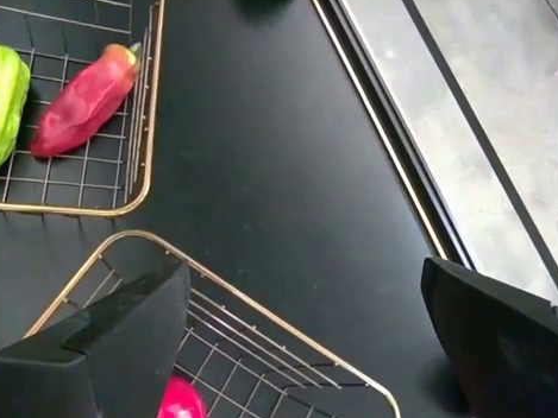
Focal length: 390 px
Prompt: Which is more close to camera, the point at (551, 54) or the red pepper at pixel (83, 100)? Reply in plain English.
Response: The nearer one is the red pepper at pixel (83, 100).

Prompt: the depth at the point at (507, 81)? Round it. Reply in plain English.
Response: About 2.1 metres.

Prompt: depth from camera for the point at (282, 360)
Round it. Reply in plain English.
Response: I'd estimate 0.4 metres.

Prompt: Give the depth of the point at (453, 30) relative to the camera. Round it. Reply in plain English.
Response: I'd estimate 2.0 metres.

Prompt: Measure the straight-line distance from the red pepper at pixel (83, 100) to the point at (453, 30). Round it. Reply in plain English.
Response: That's roughly 2.2 metres.

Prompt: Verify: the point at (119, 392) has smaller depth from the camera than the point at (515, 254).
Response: yes

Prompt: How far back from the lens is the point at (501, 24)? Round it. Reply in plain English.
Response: 2.2 metres.

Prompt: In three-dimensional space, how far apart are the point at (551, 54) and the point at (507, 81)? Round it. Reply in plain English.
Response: 0.5 metres

